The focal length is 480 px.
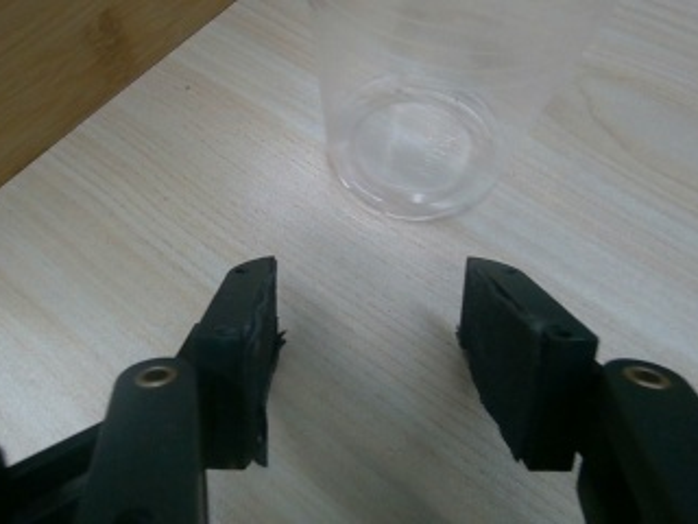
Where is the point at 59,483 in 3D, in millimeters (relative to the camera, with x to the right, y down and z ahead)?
(-36, 28, 57)

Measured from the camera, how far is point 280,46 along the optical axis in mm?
156

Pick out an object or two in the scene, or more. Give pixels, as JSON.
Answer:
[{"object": "cup", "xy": [417, 132]}]

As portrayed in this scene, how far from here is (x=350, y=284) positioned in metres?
0.12

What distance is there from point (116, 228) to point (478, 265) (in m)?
0.09

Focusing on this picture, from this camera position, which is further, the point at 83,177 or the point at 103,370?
the point at 83,177

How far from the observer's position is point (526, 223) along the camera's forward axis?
0.13 metres

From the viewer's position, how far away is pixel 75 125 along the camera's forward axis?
13.8 centimetres

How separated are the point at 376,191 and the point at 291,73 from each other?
5.7 cm

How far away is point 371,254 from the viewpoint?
0.12m

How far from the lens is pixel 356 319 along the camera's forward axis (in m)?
0.11

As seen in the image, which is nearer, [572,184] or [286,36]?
[572,184]

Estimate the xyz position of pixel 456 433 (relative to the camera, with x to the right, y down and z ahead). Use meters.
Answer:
(0.023, 0.037, 0.103)

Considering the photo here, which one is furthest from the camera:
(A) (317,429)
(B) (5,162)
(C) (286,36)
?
(C) (286,36)

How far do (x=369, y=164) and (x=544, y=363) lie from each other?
0.213 feet

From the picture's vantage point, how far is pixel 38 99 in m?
0.12

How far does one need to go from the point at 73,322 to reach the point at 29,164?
0.05 m

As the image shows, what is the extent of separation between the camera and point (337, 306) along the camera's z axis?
11.6 centimetres
